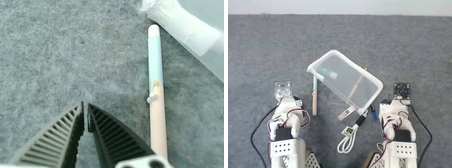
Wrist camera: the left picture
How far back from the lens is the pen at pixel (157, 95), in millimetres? Roughly 157 millimetres
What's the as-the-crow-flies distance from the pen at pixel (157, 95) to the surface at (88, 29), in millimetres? Roughly 93 millimetres
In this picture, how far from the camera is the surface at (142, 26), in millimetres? Roughly 189 millimetres
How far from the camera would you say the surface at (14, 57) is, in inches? Roughly 6.6 inches
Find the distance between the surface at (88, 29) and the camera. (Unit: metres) Roughly 0.184 metres
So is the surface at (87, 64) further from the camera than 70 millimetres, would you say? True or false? True
